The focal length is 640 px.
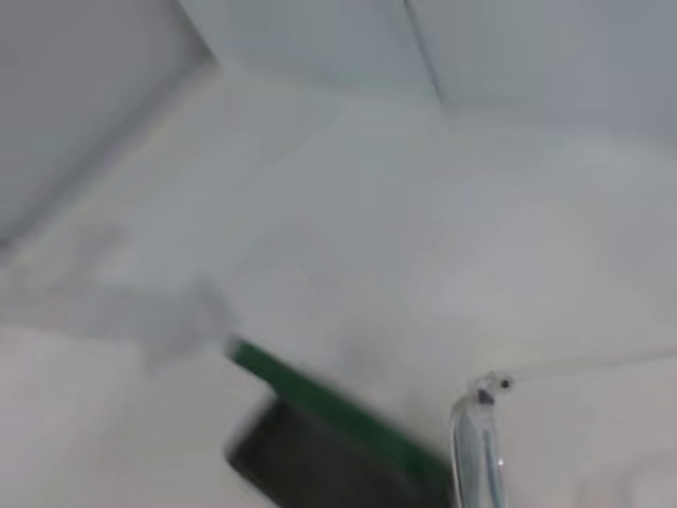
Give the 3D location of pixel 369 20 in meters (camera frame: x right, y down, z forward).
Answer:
(0.023, -0.224, 0.612)

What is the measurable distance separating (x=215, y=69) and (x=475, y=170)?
50.5 centimetres

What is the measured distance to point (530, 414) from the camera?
413 mm

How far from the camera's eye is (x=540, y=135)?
575 millimetres

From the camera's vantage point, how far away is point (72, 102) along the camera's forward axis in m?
0.805

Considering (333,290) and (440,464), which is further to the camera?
(333,290)

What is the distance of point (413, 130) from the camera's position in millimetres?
664

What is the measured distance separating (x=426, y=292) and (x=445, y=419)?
0.114m

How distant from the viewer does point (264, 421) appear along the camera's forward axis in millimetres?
470

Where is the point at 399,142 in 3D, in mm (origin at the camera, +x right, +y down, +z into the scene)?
(56, -118, 663)

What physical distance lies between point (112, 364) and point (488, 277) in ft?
1.152

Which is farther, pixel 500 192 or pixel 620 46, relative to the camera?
pixel 500 192

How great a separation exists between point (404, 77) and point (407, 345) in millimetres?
294

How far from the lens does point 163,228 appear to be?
0.727 meters

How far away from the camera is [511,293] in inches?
19.00

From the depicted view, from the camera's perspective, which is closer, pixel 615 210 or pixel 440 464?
pixel 440 464

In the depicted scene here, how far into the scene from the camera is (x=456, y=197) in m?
0.574

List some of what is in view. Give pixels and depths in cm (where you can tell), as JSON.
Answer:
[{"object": "case", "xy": [339, 424], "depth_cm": 37.1}, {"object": "glasses", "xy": [476, 446]}]
